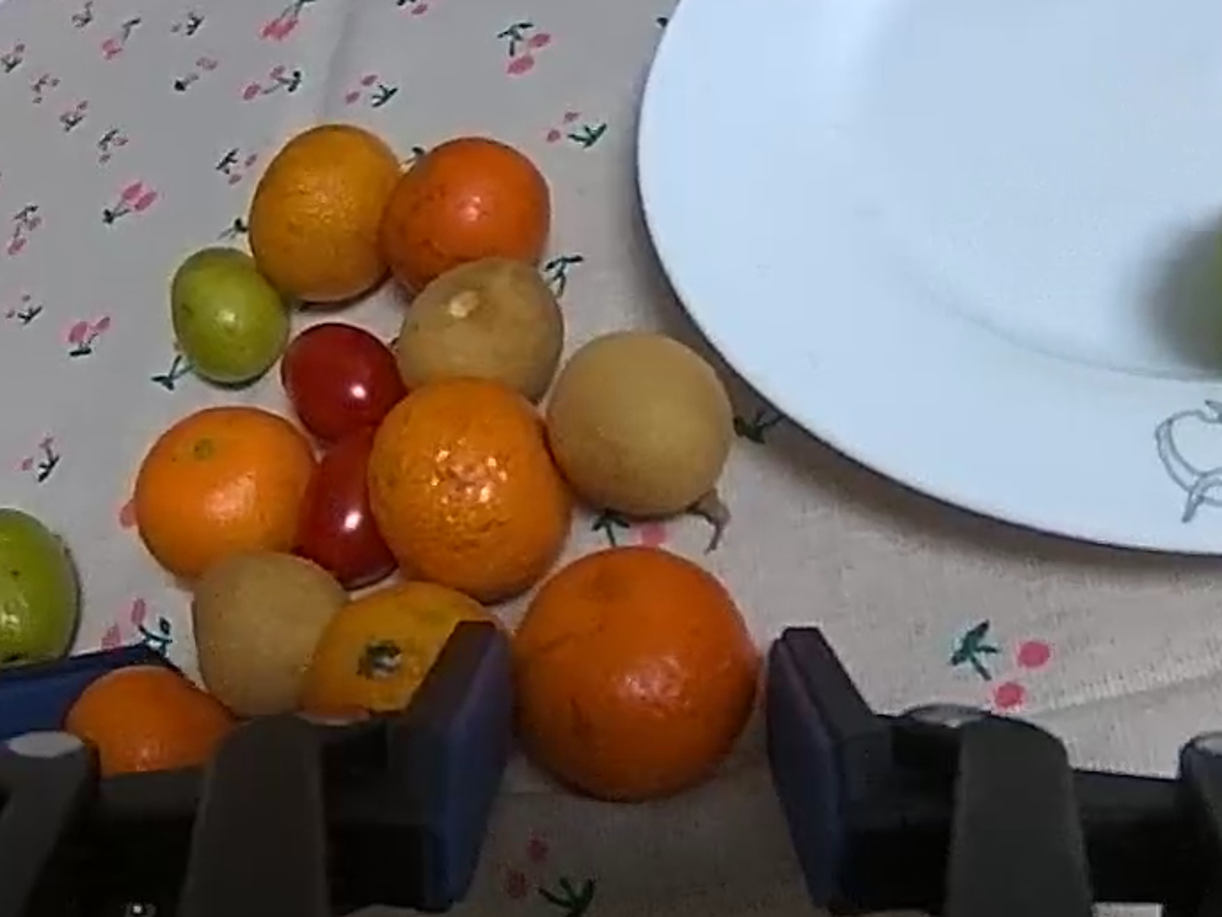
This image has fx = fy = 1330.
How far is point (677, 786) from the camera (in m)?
0.166
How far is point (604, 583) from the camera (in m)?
0.169
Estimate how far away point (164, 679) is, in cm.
18.7
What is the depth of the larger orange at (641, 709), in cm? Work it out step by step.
Real size ≈ 3.3 cm
Opposite edges: (625, 547), (650, 800)
Apparent size = sqrt((650 - 625)^2 + (800 - 547)^2) = 254 px
Depth = focal length * real size / apparent size = 1330 * 3.3 / 254 = 17.3 cm
